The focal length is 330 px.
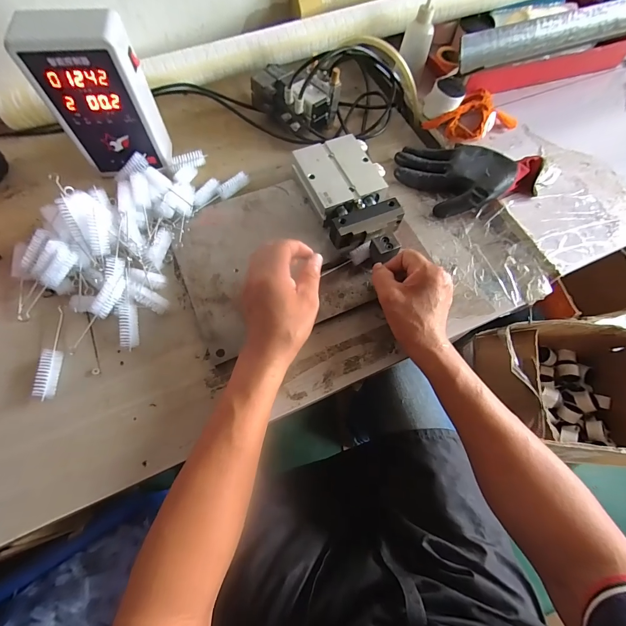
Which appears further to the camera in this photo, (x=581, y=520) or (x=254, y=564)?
(x=254, y=564)

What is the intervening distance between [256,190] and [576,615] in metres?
0.57

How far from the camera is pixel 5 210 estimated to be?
0.47 meters

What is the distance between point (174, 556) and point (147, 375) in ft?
0.61

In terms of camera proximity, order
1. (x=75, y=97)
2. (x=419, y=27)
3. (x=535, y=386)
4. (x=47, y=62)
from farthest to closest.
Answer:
(x=535, y=386) > (x=419, y=27) > (x=75, y=97) > (x=47, y=62)

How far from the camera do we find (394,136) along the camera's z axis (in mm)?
566

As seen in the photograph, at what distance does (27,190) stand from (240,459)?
1.679 feet

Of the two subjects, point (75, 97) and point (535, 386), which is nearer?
point (75, 97)

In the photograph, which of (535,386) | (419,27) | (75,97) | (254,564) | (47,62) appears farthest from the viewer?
(535,386)

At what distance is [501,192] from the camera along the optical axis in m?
0.47

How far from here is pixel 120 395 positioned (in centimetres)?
37.4

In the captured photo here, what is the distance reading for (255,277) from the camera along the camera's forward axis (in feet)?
1.12

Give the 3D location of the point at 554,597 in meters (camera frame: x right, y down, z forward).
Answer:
(0.214, 0.252, 0.289)

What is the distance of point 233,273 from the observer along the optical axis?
430mm

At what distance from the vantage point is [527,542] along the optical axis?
1.007ft

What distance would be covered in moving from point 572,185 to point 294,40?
49.6 centimetres

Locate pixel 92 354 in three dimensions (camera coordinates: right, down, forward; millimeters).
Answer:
(-262, 49, 388)

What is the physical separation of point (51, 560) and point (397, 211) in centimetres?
108.1

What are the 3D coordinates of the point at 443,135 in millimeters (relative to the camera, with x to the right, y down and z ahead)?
(215, -291, 536)

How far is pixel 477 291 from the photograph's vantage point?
44.5 centimetres

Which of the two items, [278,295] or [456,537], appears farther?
[456,537]

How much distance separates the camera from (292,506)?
0.52 m

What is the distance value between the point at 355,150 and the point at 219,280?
0.886 feet
